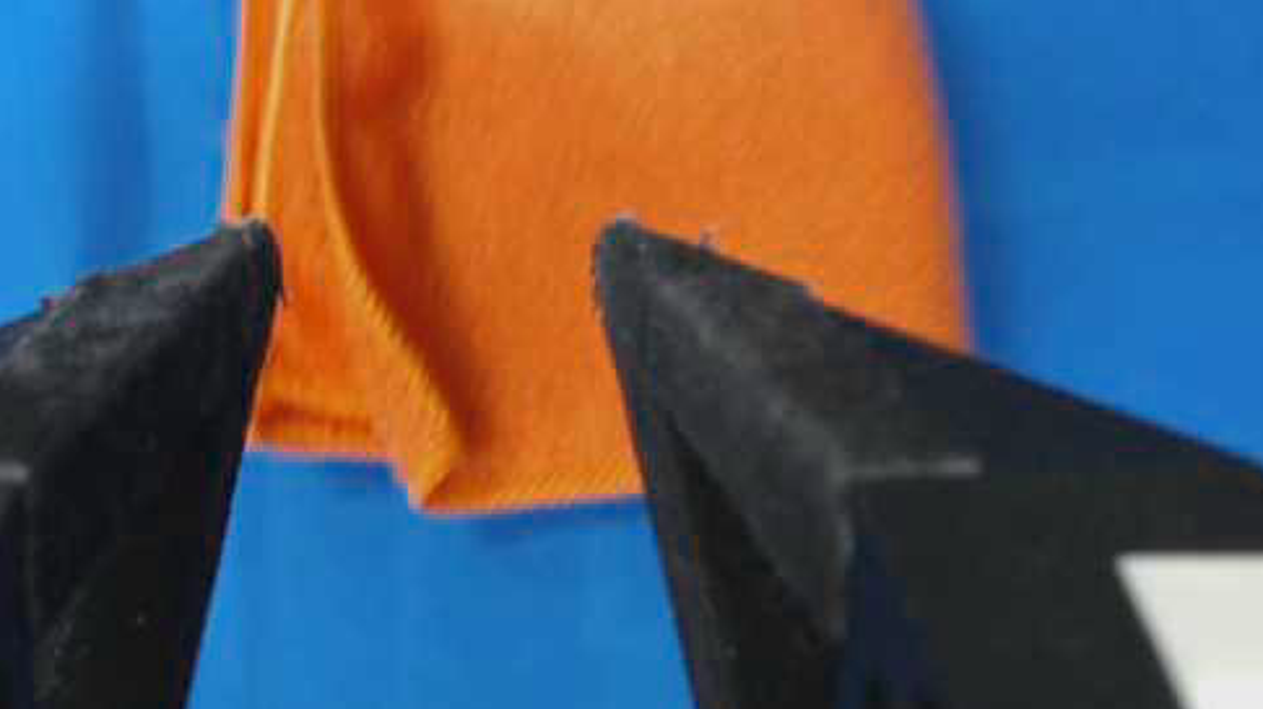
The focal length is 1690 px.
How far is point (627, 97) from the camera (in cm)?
34.1
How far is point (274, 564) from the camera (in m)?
0.32
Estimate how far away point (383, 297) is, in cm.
33.1
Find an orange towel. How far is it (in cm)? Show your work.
Position in the image: (544, 11)
Edges: (226, 193), (923, 59)
Size in the image = √((923 - 226)² + (193 - 59)²) = 710 px
Physical size ≈ 14.3 cm
Depth = focal length × physical size / size in the image = 1690 × 14.3 / 710 = 34.0 cm
